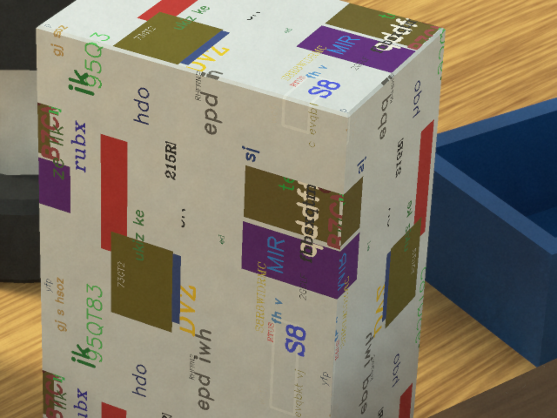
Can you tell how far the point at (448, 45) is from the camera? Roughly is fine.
approx. 101cm
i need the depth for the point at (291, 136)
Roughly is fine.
approx. 64cm
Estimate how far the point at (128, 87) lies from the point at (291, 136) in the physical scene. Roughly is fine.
approx. 5cm
